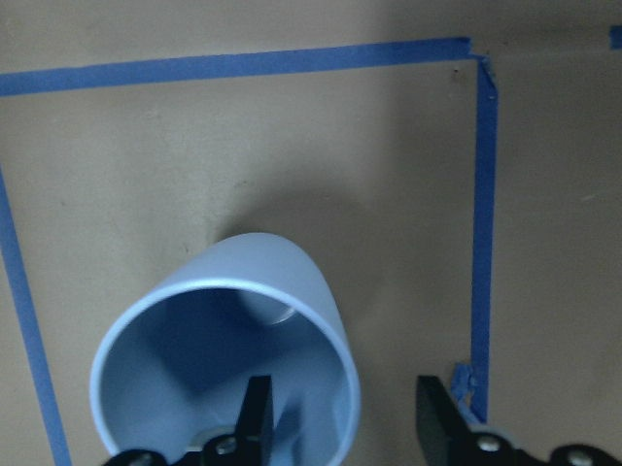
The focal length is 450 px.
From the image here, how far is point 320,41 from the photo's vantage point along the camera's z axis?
0.663ft

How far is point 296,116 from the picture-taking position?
0.690 ft

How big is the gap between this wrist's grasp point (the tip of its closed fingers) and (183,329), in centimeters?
7.9

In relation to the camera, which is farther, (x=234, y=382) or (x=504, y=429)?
(x=504, y=429)

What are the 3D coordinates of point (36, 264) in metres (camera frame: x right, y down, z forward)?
(-0.142, 0.016, 0.229)

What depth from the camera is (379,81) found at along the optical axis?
0.207 metres

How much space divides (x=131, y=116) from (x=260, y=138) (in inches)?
2.40

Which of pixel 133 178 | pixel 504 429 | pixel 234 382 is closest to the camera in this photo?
pixel 234 382

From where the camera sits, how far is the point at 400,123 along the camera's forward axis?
21.1 centimetres

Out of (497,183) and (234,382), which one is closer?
(234,382)

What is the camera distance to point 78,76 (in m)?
0.205

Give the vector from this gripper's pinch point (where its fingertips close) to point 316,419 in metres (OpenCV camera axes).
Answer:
(-0.011, 0.010, 0.003)

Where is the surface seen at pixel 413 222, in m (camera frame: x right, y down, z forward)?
(0.049, -0.005, 0.224)

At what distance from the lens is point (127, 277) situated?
0.231m

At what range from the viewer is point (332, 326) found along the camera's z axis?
135 mm

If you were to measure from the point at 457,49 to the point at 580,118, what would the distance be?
2.67 inches

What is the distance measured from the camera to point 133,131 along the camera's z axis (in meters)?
0.212

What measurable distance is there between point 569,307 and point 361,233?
0.387 feet

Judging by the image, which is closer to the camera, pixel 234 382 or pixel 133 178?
pixel 234 382

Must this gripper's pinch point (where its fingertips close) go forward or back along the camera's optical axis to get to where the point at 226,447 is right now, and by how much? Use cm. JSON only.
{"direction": "back", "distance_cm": 5.1}

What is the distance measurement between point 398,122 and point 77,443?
0.251 meters

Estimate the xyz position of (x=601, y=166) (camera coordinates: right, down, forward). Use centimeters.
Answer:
(13.8, -3.2, 21.7)

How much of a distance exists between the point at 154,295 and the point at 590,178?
0.206m

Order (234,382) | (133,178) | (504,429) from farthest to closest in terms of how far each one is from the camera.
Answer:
1. (504,429)
2. (133,178)
3. (234,382)

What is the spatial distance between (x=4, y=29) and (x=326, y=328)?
0.198 meters

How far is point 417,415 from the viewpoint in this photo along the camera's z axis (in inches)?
6.06

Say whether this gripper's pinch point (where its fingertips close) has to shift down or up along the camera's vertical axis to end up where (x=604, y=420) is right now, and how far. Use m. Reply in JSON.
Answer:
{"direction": "down", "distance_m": 0.049}
